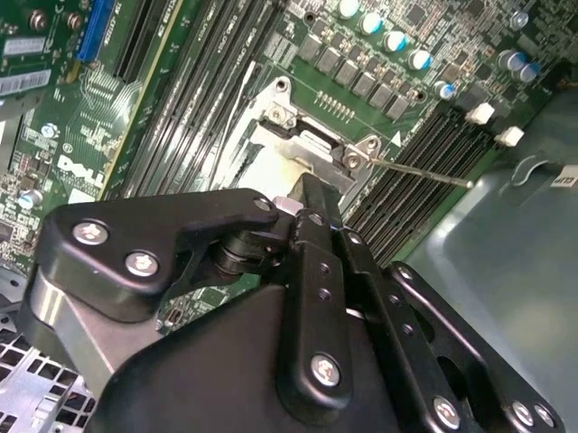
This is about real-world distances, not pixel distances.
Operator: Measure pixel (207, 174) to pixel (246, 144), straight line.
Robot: 2.9 centimetres.
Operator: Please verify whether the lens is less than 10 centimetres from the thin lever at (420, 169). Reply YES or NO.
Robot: NO.
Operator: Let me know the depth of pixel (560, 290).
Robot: 13.6 centimetres.
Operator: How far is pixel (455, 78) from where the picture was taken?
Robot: 17.5 centimetres.
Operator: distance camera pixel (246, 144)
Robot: 19.0 centimetres.
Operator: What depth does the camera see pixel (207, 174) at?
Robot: 19.9 centimetres.
